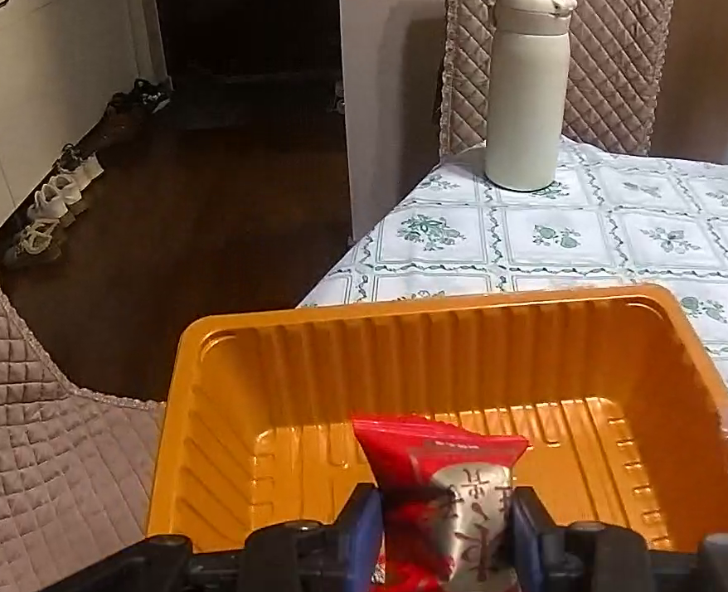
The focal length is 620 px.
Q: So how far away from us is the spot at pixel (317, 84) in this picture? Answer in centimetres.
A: 279
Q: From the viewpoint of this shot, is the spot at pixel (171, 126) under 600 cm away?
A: Yes
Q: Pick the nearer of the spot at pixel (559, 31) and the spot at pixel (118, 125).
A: spot at pixel (559, 31)
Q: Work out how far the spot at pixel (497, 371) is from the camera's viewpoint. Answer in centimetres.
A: 34
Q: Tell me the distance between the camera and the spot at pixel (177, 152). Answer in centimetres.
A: 239
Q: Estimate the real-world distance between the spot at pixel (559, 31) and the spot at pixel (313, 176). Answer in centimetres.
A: 171
